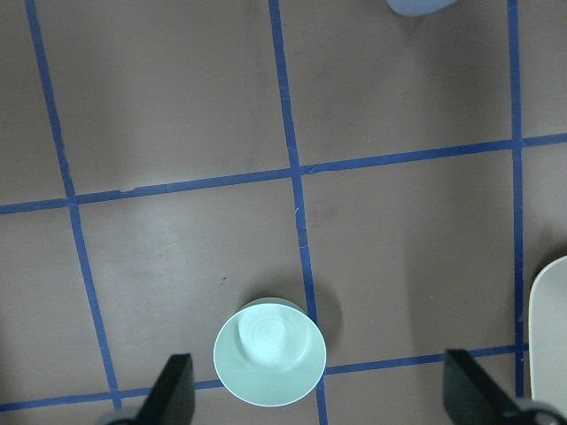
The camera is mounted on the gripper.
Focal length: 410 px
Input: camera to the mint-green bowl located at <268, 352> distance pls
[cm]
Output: Estimated at 47.7 cm.
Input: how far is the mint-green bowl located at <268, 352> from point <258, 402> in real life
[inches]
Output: Just about 2.2 in.
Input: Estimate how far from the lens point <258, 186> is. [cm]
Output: Roughly 44.2 cm.
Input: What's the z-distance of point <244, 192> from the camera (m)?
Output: About 0.443 m from the camera.
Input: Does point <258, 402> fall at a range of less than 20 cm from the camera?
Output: No
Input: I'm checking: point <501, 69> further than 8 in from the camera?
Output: Yes
